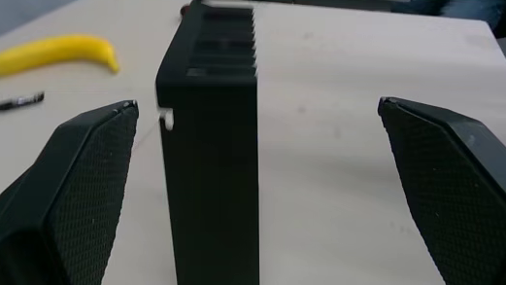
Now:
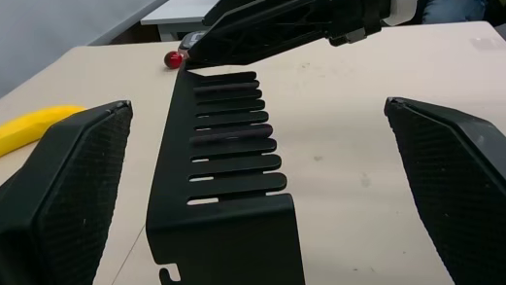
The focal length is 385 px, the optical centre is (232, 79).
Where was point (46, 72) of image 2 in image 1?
[70, 7]
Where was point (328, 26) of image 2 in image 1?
moved
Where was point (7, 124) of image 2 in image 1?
[33, 43]
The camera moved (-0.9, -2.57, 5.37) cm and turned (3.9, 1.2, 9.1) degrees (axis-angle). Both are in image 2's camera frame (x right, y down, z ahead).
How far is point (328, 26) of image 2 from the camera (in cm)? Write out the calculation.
Match in image 1: it moved, so can't triangulate
Depth by eye ≈ 17.6 cm
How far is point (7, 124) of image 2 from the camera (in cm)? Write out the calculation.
Match in image 1: (33, 43)
Lens distortion: small
Corrected for the turn = (33, 43) rotated by (-3.9, -1.2, -9.1) degrees = (22, 102)
Parallax in y = 102 - 124 = -22 px
Pixels from centre = 102 - 79 = 23 px
Depth = (focal length * move down - pixels from centre * move ahead) / parallax = (385 * (-2.57) - 23 * 5.37) / (-22) = (-989.45 - 123.51) / (-22) = -1112.96 / (-22) = 50.6 cm
